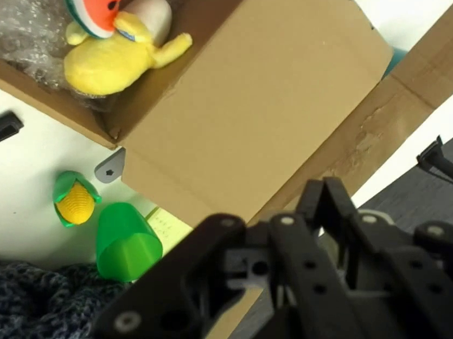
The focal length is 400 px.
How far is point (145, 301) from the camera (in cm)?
9.1
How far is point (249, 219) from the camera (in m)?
0.42
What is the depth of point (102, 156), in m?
0.47
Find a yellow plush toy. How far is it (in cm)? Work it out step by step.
Location: (107, 63)
Endpoints: (64, 64), (190, 35)
Apparent size = sqrt((190 - 64)**2 + (64 - 35)**2) = 129 px
True size ~ 10.9 cm
Depth = focal length * true size / apparent size = 400 * 10.9 / 129 = 33.8 cm
